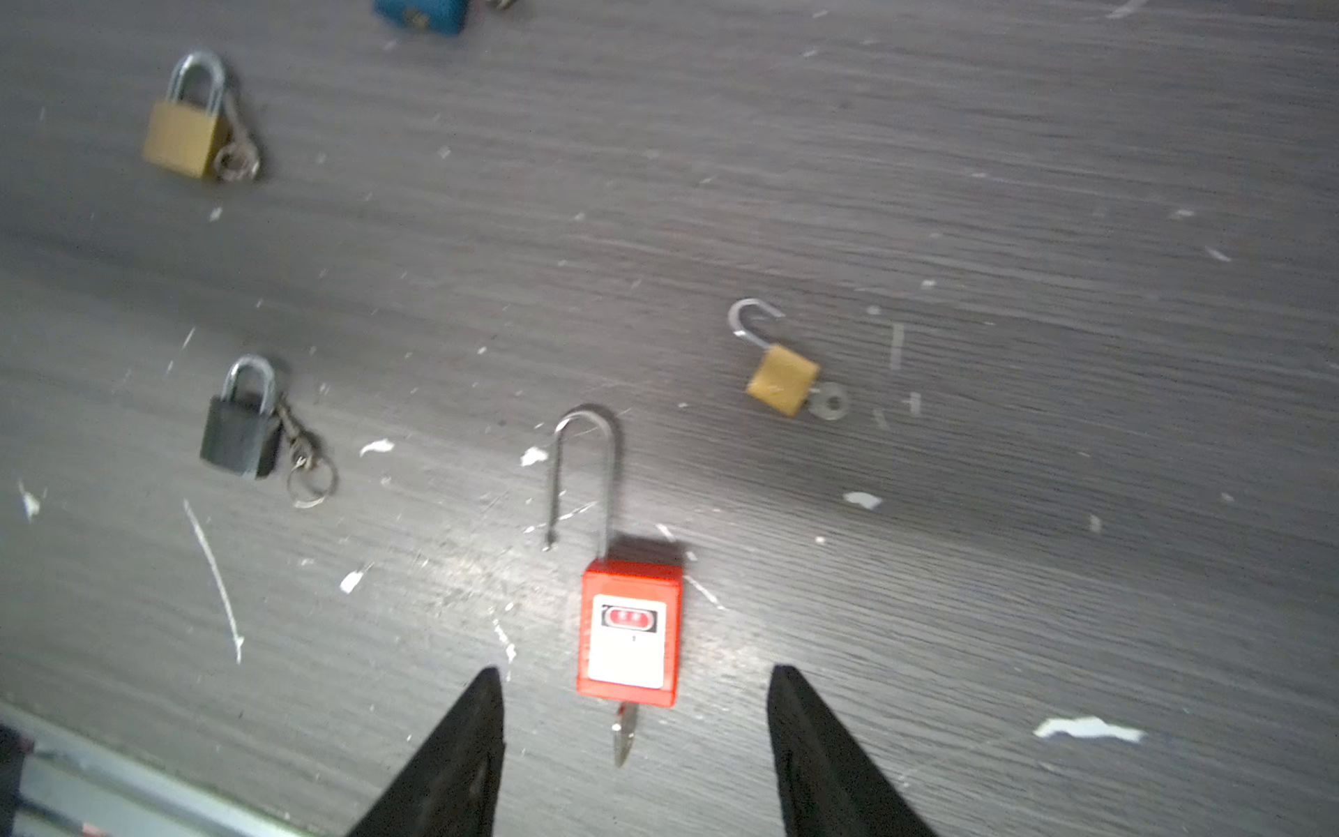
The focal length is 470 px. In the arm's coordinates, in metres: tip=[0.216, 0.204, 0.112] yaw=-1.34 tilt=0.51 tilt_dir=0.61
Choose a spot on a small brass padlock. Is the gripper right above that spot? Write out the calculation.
Small brass padlock: at (783, 385)
Going straight down, the gripper lands at: (685, 551)
Gap right in the picture ≈ 0.039 m
Gap up in the picture ≈ 0.064 m
Picture right, in the arm's axes = (cos(yaw), sin(yaw)) = (cos(-1.34), sin(-1.34)) = (0.229, -0.973)
Picture up, in the arm's axes = (-sin(yaw), cos(yaw)) = (0.973, 0.229)
Move = gap right · picture right + gap up · picture up = 0.039 · (0.229, -0.973) + 0.064 · (0.973, 0.229) = (0.071, -0.023) m
Target = tip + move = (0.216, 0.204) + (0.071, -0.023) = (0.287, 0.181) m
Distance to move = √(0.071² + (-0.023)²) = 0.075 m
Lined up (within 0.02 m)? 0.075 ≥ 0.02, so no
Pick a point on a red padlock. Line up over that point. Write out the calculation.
Red padlock: at (630, 591)
Going straight down, the gripper lands at: (685, 551)
Gap right in the picture ≈ -0.020 m
Gap up in the picture ≈ -0.010 m
Picture right, in the arm's axes = (cos(yaw), sin(yaw)) = (cos(-1.34), sin(-1.34)) = (0.229, -0.973)
Picture up, in the arm's axes = (-sin(yaw), cos(yaw)) = (0.973, 0.229)
Move = gap right · picture right + gap up · picture up = -0.020 · (0.229, -0.973) + (-0.010) · (0.973, 0.229) = (-0.014, 0.017) m
Target = tip + move = (0.216, 0.204) + (-0.014, 0.017) = (0.202, 0.221) m
Distance to move = √((-0.014)² + 0.017²) = 0.022 m
Lined up already (within 0.02 m)? 0.022 ≥ 0.02, so no
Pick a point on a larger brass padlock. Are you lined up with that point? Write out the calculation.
Larger brass padlock: at (188, 129)
Going straight down, the gripper lands at: (685, 551)
Gap right in the picture ≈ -0.227 m
Gap up in the picture ≈ 0.181 m
Picture right, in the arm's axes = (cos(yaw), sin(yaw)) = (cos(-1.34), sin(-1.34)) = (0.229, -0.973)
Picture up, in the arm's axes = (-sin(yaw), cos(yaw)) = (0.973, 0.229)
Move = gap right · picture right + gap up · picture up = -0.227 · (0.229, -0.973) + 0.181 · (0.973, 0.229) = (0.124, 0.262) m
Target = tip + move = (0.216, 0.204) + (0.124, 0.262) = (0.340, 0.466) m
Distance to move = √(0.124² + 0.262²) = 0.290 m
Lined up (within 0.02 m)? 0.290 ≥ 0.02, so no
